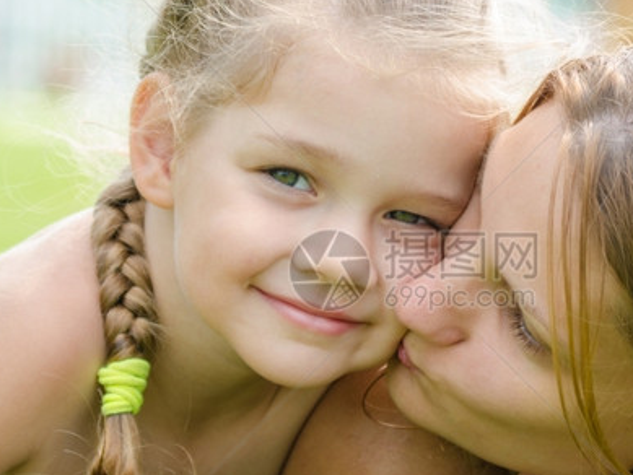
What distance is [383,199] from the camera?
221cm

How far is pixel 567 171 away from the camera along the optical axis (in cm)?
205

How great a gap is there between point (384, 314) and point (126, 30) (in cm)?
80

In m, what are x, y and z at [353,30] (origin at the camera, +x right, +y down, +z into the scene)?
(0.05, -0.28, 2.25)

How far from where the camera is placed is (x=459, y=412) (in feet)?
7.15

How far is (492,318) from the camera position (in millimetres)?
2118

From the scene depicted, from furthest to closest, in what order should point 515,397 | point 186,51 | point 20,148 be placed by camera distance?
point 20,148 → point 186,51 → point 515,397

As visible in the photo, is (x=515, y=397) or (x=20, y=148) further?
(x=20, y=148)

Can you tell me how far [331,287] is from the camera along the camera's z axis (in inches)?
86.3

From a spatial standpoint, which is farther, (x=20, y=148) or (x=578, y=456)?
(x=20, y=148)

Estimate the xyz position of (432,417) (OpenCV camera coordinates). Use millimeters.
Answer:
(154, 241, 2237)

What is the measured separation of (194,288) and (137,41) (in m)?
0.58

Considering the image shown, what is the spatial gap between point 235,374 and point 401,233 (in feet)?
1.24

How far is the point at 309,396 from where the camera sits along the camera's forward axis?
255cm

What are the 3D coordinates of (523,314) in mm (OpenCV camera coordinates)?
(256, 96, 2069)

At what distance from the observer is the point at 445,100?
7.31 feet

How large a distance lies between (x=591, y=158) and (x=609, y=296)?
169mm

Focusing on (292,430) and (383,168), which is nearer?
(383,168)

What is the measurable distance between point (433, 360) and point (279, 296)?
9.0 inches

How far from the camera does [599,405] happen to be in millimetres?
2075

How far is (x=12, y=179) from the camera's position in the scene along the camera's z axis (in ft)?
35.2

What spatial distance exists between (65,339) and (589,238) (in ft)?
2.39

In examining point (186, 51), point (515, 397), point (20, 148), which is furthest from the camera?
point (20, 148)
